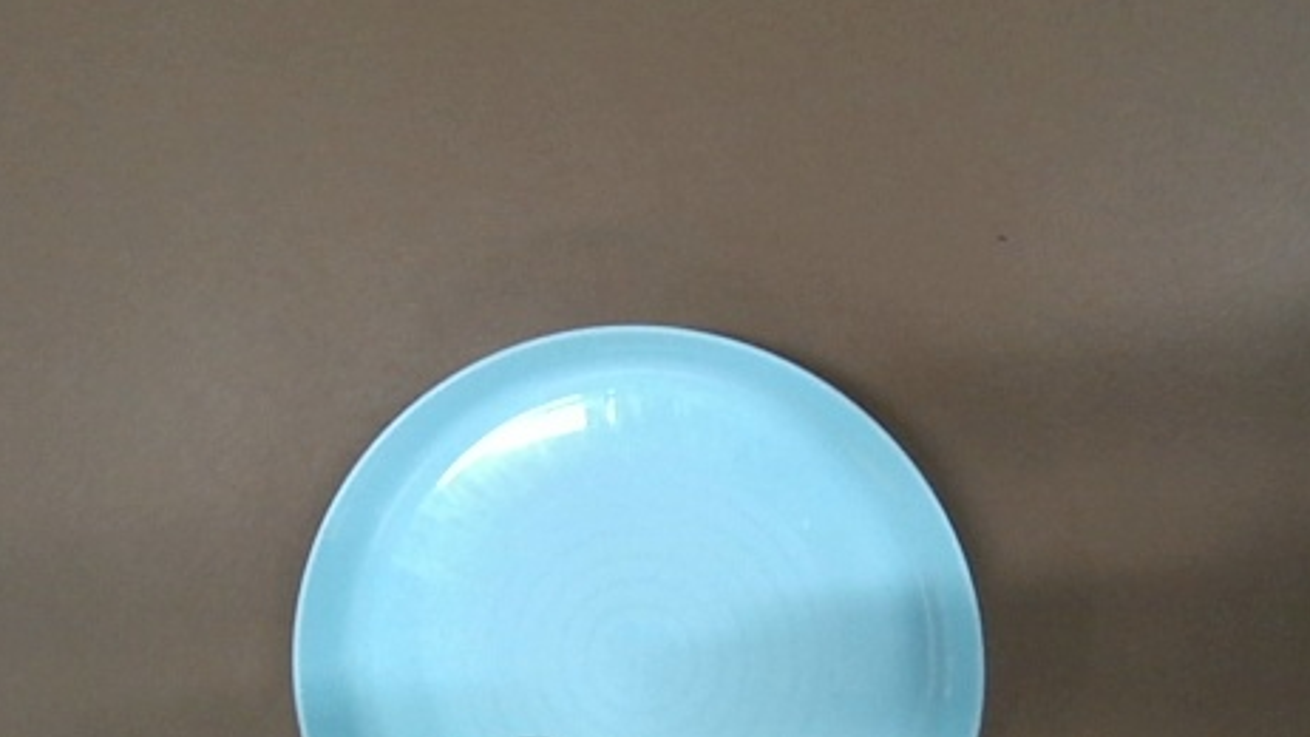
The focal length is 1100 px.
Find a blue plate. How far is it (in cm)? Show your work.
Pixel: (630, 548)
Endpoints: (305, 583), (969, 574)
Apparent size = sqrt((969 - 305)**2 + (583 - 574)**2) = 664 px
True size ~ 17.8 cm
Distance from the camera = focal length * true size / apparent size = 1100 * 17.8 / 664 = 29.5 cm
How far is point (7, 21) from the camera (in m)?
0.303
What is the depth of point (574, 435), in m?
0.298
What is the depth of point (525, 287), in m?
0.305
